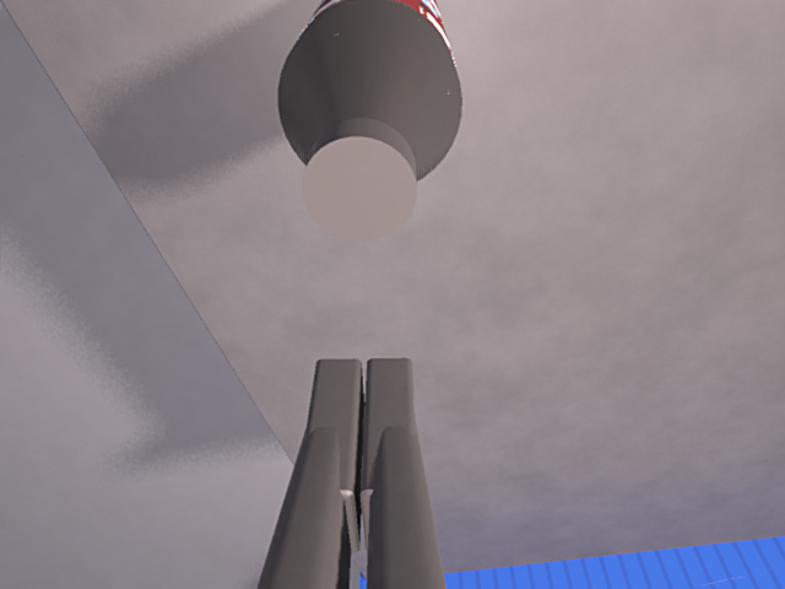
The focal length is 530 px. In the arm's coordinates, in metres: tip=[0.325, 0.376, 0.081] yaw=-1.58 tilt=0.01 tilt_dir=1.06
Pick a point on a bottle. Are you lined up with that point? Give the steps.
Bottle: at (371, 81)
Spot straight below the gripper: (378, 194)
Offset right in the image ≈ 0.000 m
Offset up in the image ≈ 0.042 m
Image right, in the arm's axes = (cos(yaw), sin(yaw)) = (cos(-1.58), sin(-1.58)) = (-0.009, -1.000)
Image up, in the arm's axes = (-sin(yaw), cos(yaw)) = (1.000, -0.009)
Move = offset right × image right + offset up × image up = 0.000 × (-0.009, -1.000) + 0.042 × (1.000, -0.009) = (0.042, 0.000) m
New position = tip + move = (0.325, 0.376) + (0.042, 0.000) = (0.367, 0.376) m
Distance to move = √(0.042² + 0.000²) = 0.042 m
Lined up (within 0.02 m)? 0.042 ≥ 0.02, so no
